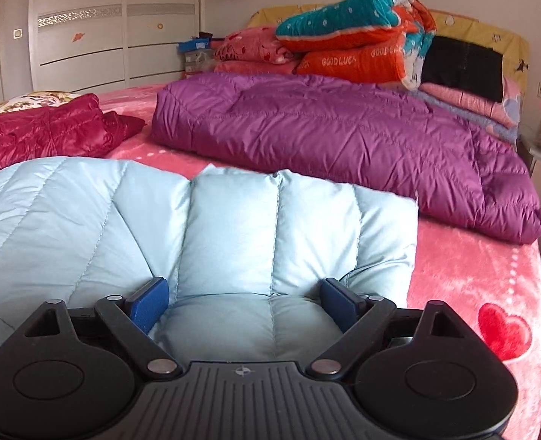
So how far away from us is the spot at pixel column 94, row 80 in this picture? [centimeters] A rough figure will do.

182 cm.

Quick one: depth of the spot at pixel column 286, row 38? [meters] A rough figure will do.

1.17 m.

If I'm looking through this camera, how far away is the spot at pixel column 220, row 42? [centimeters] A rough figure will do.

208 cm.

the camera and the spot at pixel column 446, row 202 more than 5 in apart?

Yes.

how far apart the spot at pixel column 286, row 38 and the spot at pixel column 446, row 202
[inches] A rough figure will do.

50 in.

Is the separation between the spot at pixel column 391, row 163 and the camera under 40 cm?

Yes.

